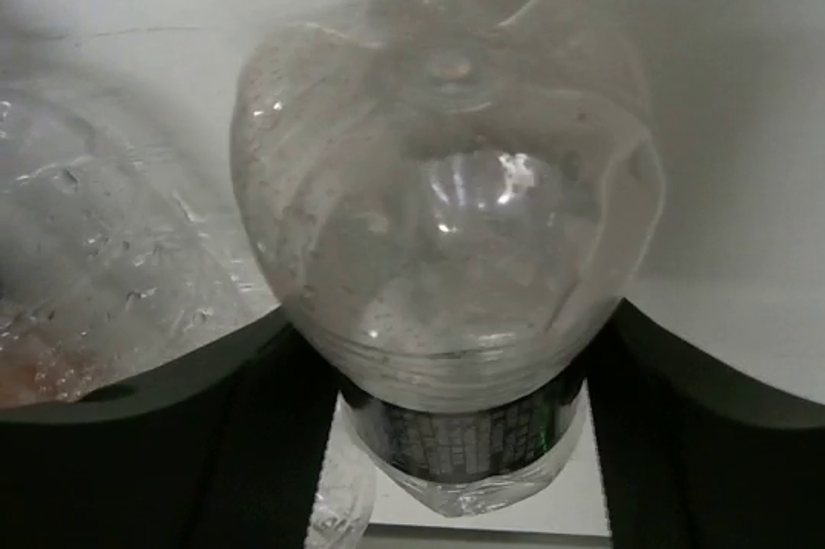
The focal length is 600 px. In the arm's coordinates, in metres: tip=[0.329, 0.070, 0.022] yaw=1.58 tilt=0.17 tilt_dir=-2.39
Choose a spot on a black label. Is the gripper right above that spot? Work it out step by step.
Black label: at (434, 447)
Going straight down, the gripper lands at: (465, 281)
Offset right in the picture ≈ 0.002 m
Offset up in the picture ≈ 0.010 m, after correcting for the viewing angle (in raw pixels, the point is below the landing spot)
Picture right, in the arm's axes = (cos(yaw), sin(yaw)) = (cos(1.58), sin(1.58)) = (-0.009, 1.000)
Picture up, in the arm's axes = (-sin(yaw), cos(yaw)) = (-1.000, -0.009)
Move = offset right * picture right + offset up * picture up = 0.002 * (-0.009, 1.000) + 0.010 * (-1.000, -0.009) = (-0.010, 0.002) m
Goal = tip + move = (0.329, 0.070) + (-0.010, 0.002) = (0.319, 0.072) m
Distance to move = sqrt((-0.010)^2 + 0.002^2) = 0.010 m
Lined up (within 0.02 m)? 0.010 < 0.02, so yes
